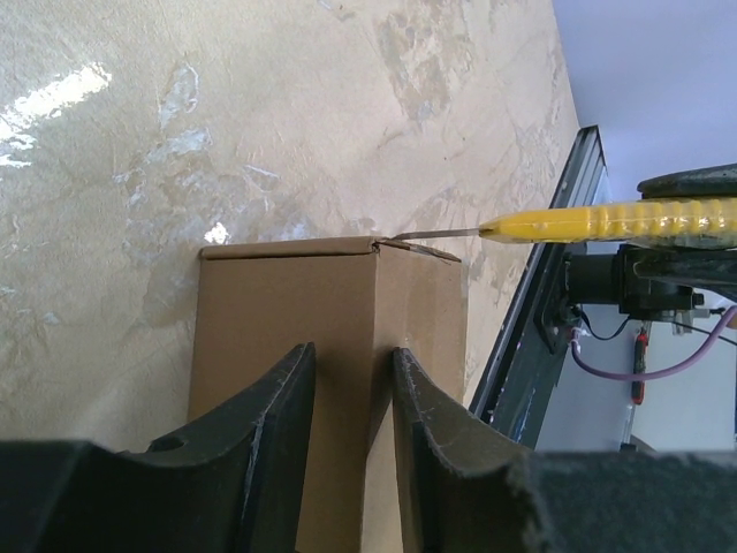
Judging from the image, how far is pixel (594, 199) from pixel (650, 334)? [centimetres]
The 3D distance between pixel (594, 199) and pixel (650, 334) comes to 47.6cm.

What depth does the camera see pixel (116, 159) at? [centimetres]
Looking through the camera, pixel (116, 159) is about 17.6cm away.

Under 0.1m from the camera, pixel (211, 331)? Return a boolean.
False

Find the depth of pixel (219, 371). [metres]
Pixel (219, 371) lies at roughly 0.187m from the camera.

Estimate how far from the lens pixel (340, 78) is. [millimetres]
From the lens, pixel (340, 78) is about 272mm away.

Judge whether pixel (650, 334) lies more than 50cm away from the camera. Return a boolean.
True

